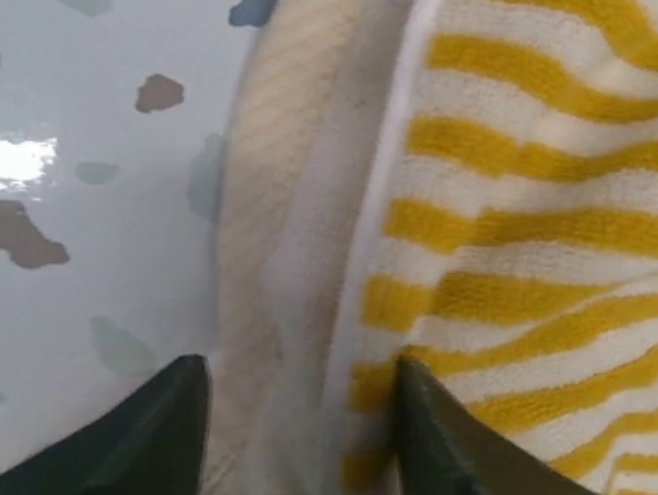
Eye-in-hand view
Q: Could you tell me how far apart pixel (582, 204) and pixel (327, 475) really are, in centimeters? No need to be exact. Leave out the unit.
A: 8
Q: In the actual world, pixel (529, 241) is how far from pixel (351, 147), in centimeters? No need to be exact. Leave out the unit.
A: 4
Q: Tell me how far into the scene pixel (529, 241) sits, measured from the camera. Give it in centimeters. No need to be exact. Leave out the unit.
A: 15
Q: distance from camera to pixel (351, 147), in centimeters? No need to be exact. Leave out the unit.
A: 15
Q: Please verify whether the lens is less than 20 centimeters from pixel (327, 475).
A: yes
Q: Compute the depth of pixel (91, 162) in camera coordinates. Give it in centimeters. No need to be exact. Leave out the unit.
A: 15
